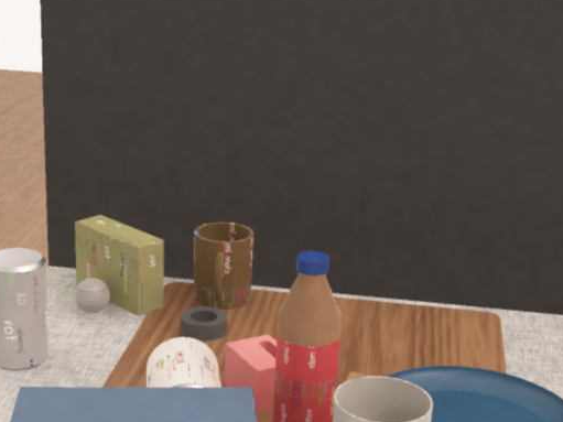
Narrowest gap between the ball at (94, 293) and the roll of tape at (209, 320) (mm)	98
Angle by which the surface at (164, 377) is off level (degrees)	34
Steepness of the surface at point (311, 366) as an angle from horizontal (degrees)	90
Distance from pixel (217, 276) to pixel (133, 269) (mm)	102
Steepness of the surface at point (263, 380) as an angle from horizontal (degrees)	90
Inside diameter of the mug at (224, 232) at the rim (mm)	65
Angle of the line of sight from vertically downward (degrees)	71
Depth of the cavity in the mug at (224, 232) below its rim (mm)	87
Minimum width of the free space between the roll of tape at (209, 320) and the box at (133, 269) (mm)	55
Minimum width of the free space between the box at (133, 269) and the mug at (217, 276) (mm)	43
